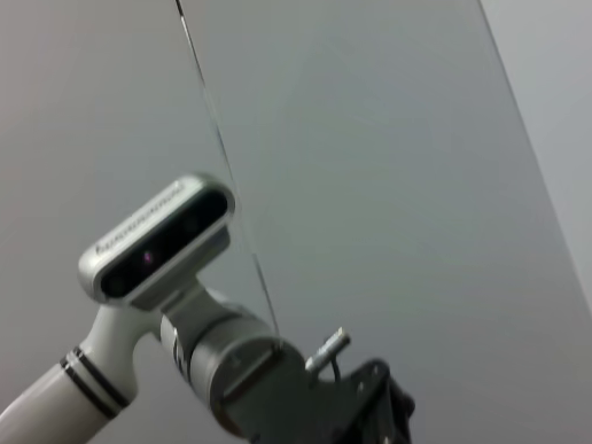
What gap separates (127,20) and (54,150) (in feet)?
0.611

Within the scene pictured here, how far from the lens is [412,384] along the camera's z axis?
81.6 centimetres

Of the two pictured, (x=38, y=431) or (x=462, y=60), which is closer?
(x=38, y=431)

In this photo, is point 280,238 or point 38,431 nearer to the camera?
point 38,431

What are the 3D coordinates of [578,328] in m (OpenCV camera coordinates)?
(0.357, 0.135, 0.867)

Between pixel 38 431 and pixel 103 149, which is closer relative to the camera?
pixel 38 431

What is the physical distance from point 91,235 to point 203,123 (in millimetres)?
187

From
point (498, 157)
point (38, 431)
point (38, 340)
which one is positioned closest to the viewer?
point (38, 431)

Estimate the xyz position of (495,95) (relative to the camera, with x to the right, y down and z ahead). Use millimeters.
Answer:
(264, -167, 918)

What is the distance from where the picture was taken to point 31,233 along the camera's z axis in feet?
2.600

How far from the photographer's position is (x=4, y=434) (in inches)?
18.42

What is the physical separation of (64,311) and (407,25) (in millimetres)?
556

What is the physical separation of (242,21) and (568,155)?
0.437 m

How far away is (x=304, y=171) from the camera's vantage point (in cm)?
85.4

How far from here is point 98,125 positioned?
0.831 metres

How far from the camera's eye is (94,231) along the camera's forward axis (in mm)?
802

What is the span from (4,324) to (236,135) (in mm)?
335

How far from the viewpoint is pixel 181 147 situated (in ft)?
2.753

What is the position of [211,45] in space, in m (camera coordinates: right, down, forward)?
(-0.104, -0.219, 0.875)

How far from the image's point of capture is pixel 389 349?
821mm

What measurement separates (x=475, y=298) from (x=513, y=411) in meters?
0.141

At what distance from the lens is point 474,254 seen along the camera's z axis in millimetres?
865

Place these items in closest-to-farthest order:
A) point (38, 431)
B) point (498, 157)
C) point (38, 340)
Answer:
1. point (38, 431)
2. point (38, 340)
3. point (498, 157)
